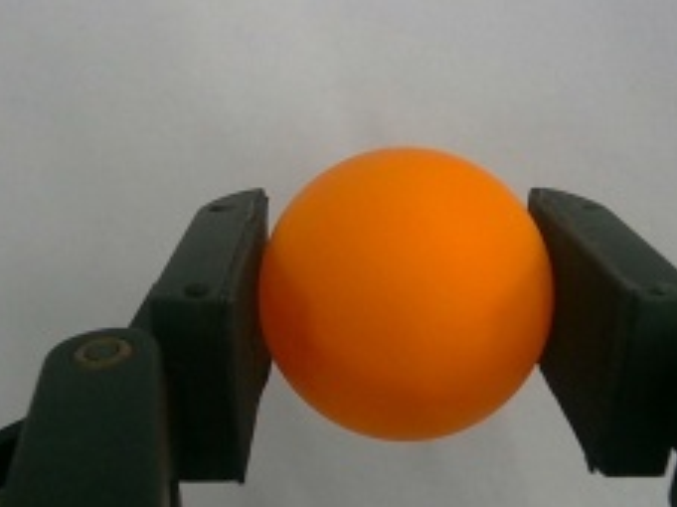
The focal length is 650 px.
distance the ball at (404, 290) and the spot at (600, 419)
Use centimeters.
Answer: 3.0 centimeters
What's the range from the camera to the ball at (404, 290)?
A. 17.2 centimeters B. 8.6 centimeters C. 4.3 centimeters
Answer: B
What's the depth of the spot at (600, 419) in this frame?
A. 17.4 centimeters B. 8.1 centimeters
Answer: B
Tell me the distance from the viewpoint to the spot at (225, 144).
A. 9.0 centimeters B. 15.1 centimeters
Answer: B
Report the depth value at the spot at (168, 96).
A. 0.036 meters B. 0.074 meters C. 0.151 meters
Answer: C
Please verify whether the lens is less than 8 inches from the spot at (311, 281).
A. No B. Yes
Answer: B
